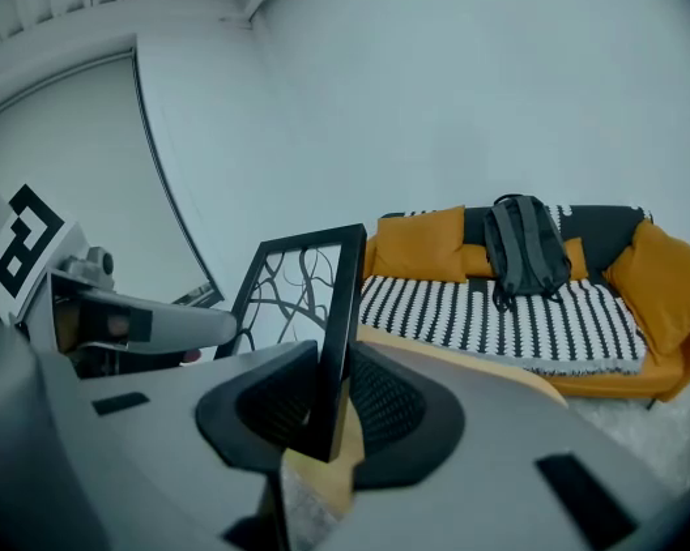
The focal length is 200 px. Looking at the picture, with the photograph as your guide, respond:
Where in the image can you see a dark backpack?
(524, 243)

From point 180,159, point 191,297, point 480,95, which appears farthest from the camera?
point 191,297

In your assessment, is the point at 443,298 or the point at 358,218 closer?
the point at 443,298

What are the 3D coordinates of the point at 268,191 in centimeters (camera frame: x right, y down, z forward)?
(-57.5, -62.7, 132.4)

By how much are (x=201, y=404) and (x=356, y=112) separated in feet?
4.590

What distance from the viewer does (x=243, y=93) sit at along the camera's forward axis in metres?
0.984

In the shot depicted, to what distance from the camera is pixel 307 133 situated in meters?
1.259

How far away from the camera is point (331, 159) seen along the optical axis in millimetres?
1285

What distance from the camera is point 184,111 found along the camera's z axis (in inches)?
30.02

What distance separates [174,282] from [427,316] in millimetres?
1514

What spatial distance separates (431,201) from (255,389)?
1.200 m

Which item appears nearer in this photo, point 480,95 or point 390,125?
point 480,95

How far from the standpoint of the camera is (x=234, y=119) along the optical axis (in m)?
1.006

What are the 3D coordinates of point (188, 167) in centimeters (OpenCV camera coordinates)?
(-97.8, -65.1, 90.2)

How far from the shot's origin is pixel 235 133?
3.432ft

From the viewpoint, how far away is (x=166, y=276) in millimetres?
1025

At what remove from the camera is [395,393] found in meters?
0.077

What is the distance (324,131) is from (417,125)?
67.4cm
